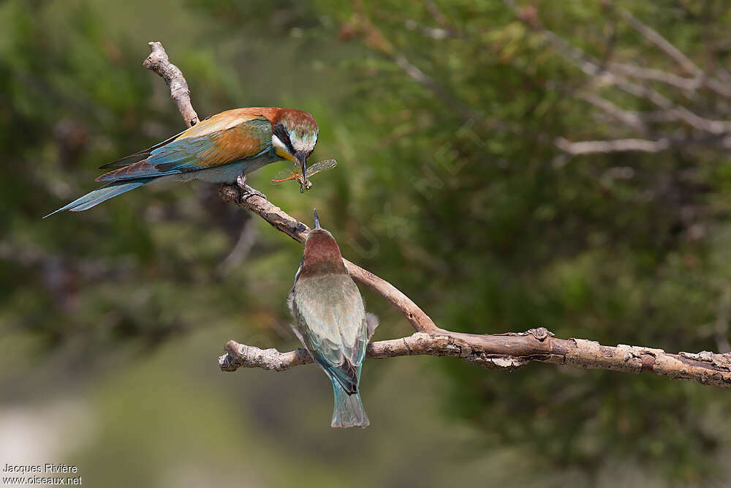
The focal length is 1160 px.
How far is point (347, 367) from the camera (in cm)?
96.8
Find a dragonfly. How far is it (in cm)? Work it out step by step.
Pixel: (298, 173)
Edge pixels: (271, 183), (337, 163)
Span in the image = sqrt((337 - 271)**2 + (183 - 163)**2) = 69 px
Actual span ~ 5.8 cm
Depth = focal length * actual span / span in the image = 1160 * 5.8 / 69 = 97.5 cm
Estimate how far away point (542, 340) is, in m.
0.970
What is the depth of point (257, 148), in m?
1.123
